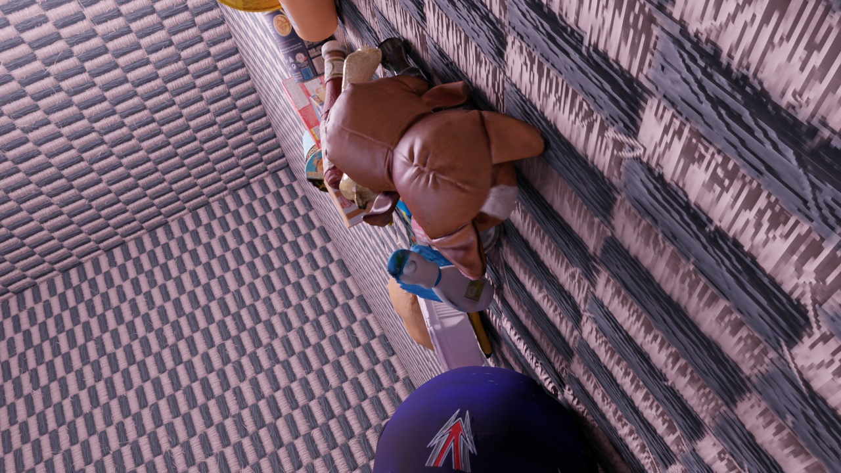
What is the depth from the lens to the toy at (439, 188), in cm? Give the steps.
Edges: (351, 85), (479, 277)
Actual span parallel to the image plane ≈ 19.0 cm
Span in the image = √((479 - 351)² + (277 - 85)²) = 231 px
Focal length ≈ 600 px
Distance from the camera = focal length × actual span / span in the image = 600 × 19.0 / 231 = 49.4 cm
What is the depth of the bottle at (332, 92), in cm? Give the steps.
Edges: (334, 39), (330, 187)
Actual span parallel to the image plane ≈ 19.8 cm
Span in the image = √((334 - 330)² + (187 - 39)²) = 148 px
Distance from the camera = focal length × actual span / span in the image = 600 × 19.8 / 148 = 80.3 cm
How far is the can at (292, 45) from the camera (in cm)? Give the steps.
Edges: (280, 9), (313, 79)
Actual span parallel to the image plane ≈ 11.5 cm
Span in the image = √((313 - 280)² + (79 - 9)²) = 77 px
Distance from the camera = focal length × actual span / span in the image = 600 × 11.5 / 77 = 89.6 cm
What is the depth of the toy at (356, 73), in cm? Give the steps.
Edges: (365, 47), (358, 208)
Actual span parallel to the image plane ≈ 16.1 cm
Span in the image = √((365 - 358)² + (208 - 47)²) = 161 px
Distance from the camera = focal length × actual span / span in the image = 600 × 16.1 / 161 = 60.0 cm
